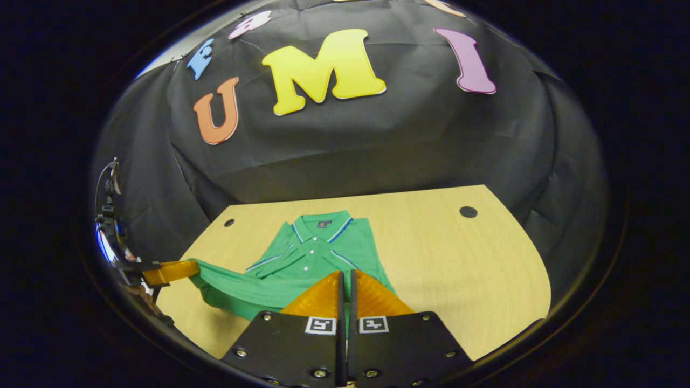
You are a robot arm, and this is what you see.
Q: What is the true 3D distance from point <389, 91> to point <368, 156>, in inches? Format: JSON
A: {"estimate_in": 9.4}
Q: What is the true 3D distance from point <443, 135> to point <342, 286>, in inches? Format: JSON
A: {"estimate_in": 20.3}
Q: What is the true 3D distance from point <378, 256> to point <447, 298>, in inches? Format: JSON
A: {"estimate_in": 7.4}
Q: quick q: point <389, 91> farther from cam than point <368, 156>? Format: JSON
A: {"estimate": false}
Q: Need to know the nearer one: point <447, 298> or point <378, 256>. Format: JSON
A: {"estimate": "point <447, 298>"}
